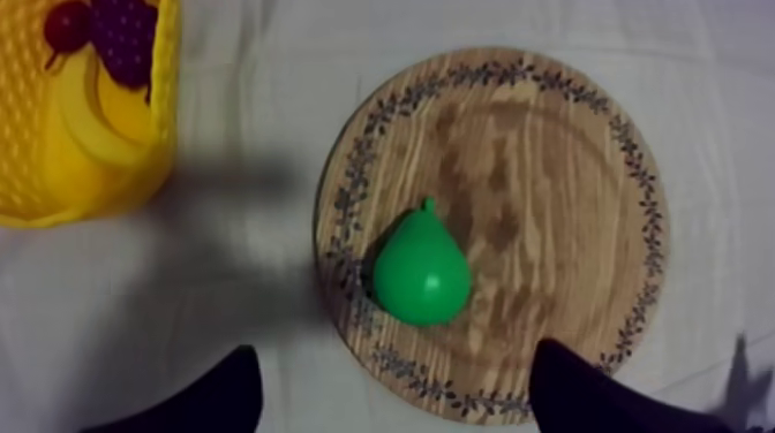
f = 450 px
Q: In this picture, how far from the camera is the banana, in centimetres? Digits only.
A: 31.6
Q: I'd like to know the distance between the banana at (x=93, y=128) and the pear at (x=423, y=273). [centimetres] Digits only.
A: 30.1
Q: Using depth, how far is the small red fruit at (x=68, y=24) from the yellow basket at (x=35, y=173), in centimetres? Digits only.
A: 13.6
Q: Tell me the distance between the camera and the small red fruit. [centimetres] Digits only.
A: 29.0
Q: Edge to edge, how wide is the pear, in centimetres? Digits only.
A: 7.5
